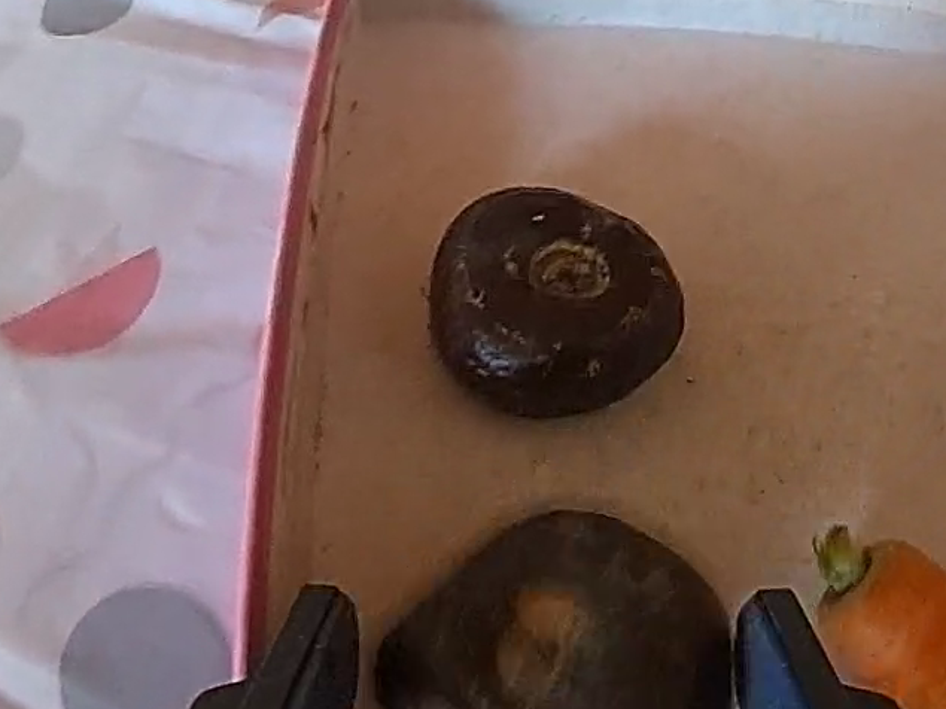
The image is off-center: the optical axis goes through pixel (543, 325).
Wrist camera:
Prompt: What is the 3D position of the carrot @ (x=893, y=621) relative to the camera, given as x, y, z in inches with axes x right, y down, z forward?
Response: [2.1, 1.6, 5.2]

